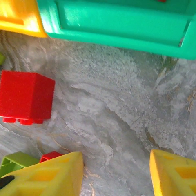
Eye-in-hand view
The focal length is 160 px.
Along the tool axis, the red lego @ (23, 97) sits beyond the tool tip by 4.6 cm.
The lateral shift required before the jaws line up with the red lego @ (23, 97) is 7.4 cm left.
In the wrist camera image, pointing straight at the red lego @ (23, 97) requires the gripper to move up.
